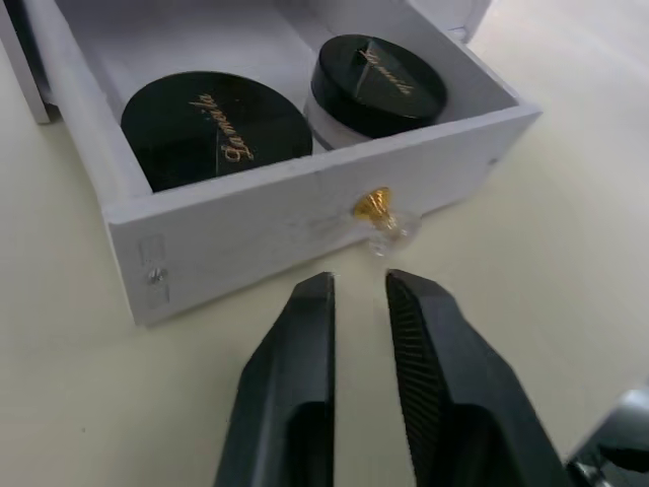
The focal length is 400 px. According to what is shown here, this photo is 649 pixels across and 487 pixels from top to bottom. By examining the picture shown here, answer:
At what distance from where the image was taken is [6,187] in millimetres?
133

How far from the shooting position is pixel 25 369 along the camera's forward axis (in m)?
0.103

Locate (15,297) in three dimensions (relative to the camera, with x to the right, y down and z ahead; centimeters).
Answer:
(-8.9, 1.6, 11.3)

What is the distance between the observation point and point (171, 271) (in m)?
0.100

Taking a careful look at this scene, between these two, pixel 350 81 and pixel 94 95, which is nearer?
pixel 94 95

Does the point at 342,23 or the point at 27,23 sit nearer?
the point at 27,23

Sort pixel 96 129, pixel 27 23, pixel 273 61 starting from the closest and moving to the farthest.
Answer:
pixel 96 129, pixel 27 23, pixel 273 61

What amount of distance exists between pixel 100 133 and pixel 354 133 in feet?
0.272

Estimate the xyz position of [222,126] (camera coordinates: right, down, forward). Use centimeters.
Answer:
(-2.9, -3.3, 11.4)

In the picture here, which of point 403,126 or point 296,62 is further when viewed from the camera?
point 296,62

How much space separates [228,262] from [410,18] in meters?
0.132

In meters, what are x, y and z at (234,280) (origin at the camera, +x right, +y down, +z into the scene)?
(-0.027, 0.012, 0.120)

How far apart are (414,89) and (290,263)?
80mm

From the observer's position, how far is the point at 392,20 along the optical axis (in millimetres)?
175

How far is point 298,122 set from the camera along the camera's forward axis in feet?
0.412

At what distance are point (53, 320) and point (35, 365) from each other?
13mm

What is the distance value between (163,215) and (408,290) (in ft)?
0.174

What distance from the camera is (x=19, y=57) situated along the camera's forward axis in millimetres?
135

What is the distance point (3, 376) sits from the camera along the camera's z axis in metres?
0.101

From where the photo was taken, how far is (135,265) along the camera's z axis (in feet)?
0.302

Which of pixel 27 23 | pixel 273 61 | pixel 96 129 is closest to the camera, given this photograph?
pixel 96 129

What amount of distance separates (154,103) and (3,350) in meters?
0.077

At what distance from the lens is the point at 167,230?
0.290ft
